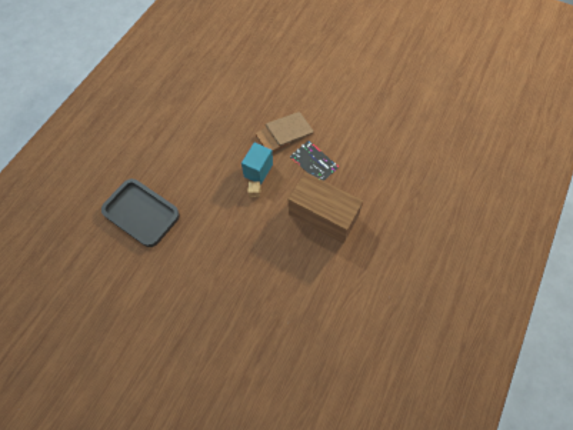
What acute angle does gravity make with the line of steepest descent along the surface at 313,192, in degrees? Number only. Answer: 90
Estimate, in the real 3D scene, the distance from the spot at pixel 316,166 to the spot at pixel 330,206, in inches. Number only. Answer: 5.4
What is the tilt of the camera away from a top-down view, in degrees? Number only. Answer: 23
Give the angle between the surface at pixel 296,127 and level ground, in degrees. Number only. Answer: 12
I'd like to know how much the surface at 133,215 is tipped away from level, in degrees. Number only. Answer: 0
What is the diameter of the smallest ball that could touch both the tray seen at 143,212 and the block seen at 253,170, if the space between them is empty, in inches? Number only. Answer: 5.5
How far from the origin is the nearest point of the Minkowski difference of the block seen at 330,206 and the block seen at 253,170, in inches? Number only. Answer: 3.0
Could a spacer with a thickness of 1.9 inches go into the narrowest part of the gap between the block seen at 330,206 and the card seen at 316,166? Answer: no
